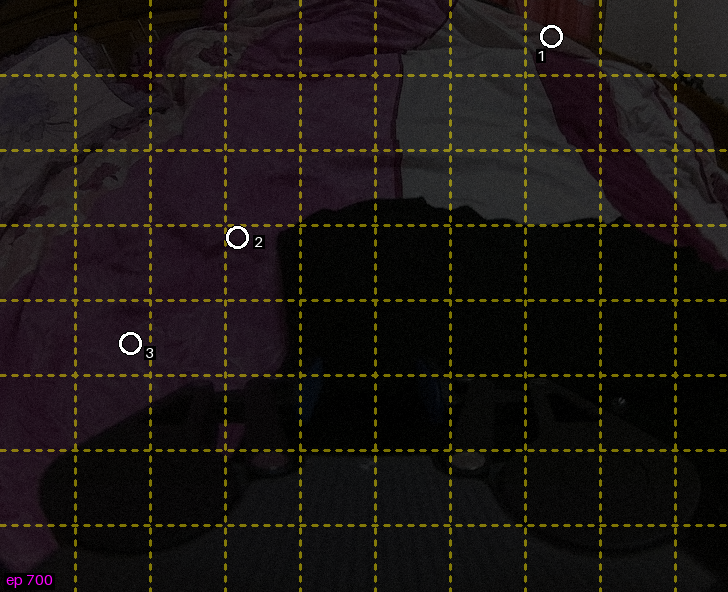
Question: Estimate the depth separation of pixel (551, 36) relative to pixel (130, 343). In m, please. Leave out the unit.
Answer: 0.61

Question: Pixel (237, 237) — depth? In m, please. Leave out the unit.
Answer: 0.27

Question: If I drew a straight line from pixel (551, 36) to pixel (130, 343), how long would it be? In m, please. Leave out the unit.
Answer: 1.34

